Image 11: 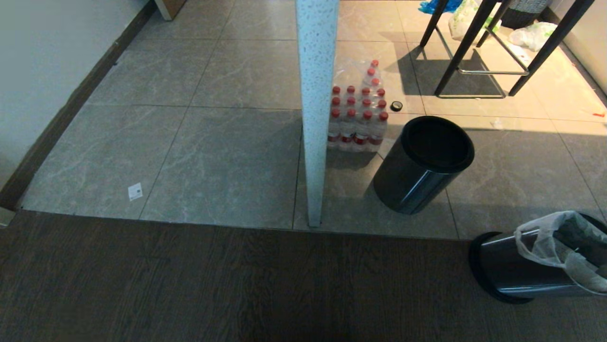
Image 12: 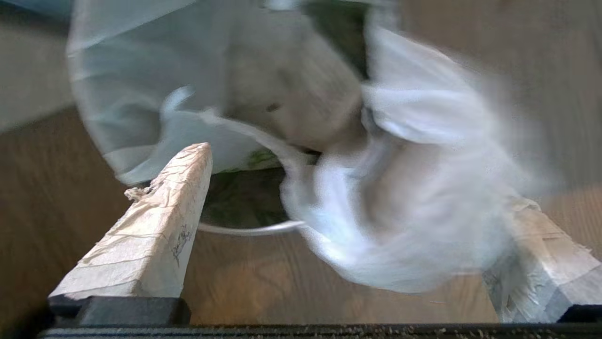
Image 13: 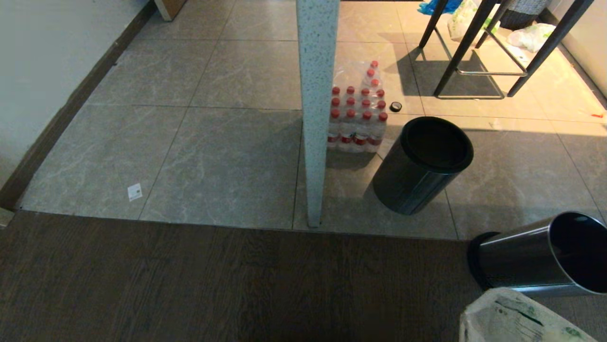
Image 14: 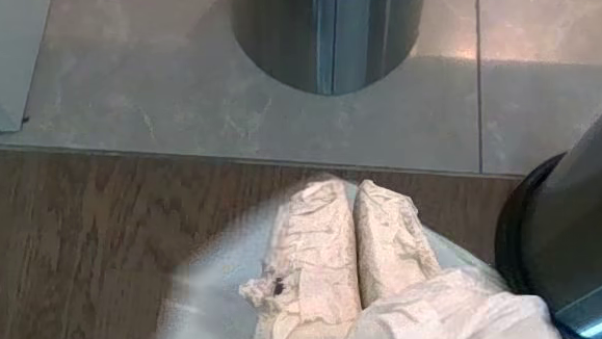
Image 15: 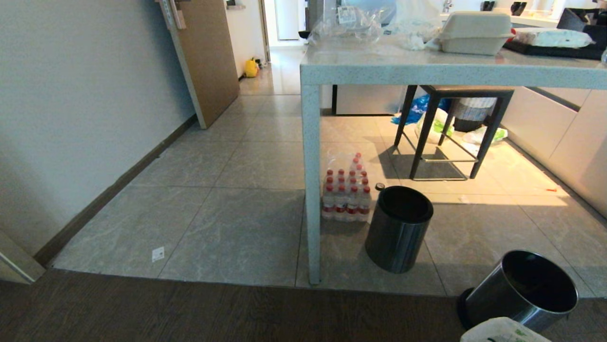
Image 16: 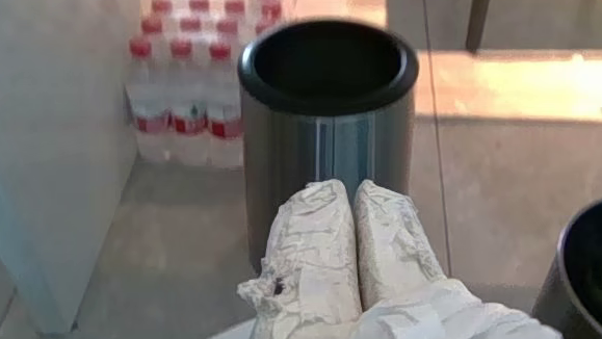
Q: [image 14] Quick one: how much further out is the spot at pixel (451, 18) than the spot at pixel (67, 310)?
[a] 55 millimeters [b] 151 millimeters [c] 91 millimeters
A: [b] 151 millimeters
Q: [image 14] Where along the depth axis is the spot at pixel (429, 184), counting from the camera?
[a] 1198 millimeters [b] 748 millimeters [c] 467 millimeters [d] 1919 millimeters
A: [b] 748 millimeters
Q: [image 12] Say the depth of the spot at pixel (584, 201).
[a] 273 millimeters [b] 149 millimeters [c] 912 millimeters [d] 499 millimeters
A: [d] 499 millimeters
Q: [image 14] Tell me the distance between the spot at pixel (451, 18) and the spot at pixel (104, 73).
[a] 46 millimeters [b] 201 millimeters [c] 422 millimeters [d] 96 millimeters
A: [c] 422 millimeters
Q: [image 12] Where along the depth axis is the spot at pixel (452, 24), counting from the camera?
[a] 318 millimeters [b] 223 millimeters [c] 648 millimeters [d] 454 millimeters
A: [d] 454 millimeters
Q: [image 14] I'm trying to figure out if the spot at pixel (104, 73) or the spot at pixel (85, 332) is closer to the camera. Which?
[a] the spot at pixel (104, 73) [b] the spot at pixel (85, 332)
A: [b] the spot at pixel (85, 332)
